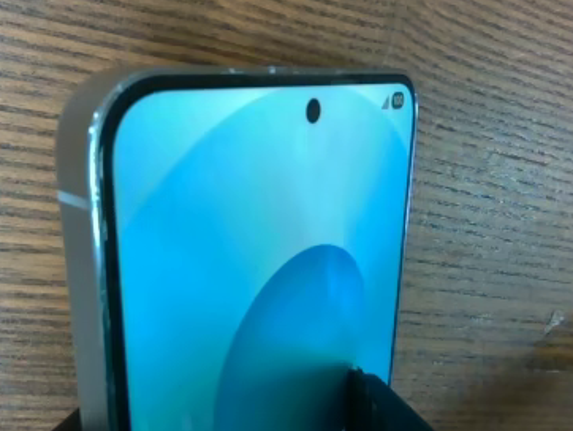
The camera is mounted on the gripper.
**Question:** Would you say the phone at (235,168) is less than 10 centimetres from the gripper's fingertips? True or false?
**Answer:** True

